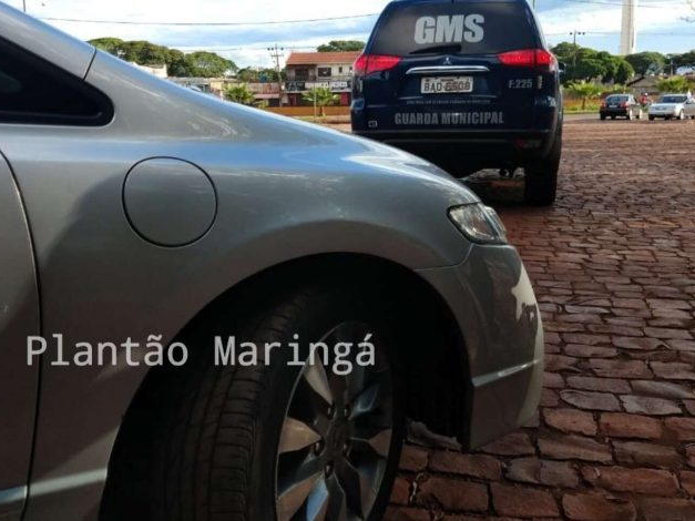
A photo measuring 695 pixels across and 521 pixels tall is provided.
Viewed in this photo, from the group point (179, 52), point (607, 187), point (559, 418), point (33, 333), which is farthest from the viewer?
point (179, 52)

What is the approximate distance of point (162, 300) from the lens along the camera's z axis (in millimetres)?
1404

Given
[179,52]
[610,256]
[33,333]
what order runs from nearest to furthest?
[33,333] < [610,256] < [179,52]

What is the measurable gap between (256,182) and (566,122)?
4090 cm

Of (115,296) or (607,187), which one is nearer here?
(115,296)

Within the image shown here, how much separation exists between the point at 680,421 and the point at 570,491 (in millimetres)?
729

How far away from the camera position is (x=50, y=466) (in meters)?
1.33

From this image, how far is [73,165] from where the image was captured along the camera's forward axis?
1.35 metres

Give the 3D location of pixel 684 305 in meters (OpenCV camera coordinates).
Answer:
(1.95, 0.26, 4.23)

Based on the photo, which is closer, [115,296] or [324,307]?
[115,296]

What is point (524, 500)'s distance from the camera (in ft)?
7.62

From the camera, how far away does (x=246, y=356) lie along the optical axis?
152 cm

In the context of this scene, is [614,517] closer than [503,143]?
Yes

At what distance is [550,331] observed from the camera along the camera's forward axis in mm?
3834

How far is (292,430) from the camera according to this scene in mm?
1650

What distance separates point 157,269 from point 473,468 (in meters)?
1.55

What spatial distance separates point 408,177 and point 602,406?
1.60 metres

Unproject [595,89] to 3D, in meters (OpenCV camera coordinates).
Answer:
(25.66, -17.70, 75.68)

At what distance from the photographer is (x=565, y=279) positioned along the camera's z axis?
191 inches

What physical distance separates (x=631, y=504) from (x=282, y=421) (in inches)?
51.4

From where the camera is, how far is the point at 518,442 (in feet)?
8.85

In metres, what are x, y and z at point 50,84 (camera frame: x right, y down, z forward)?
(-0.57, -0.34, 1.42)

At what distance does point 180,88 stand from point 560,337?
105 inches
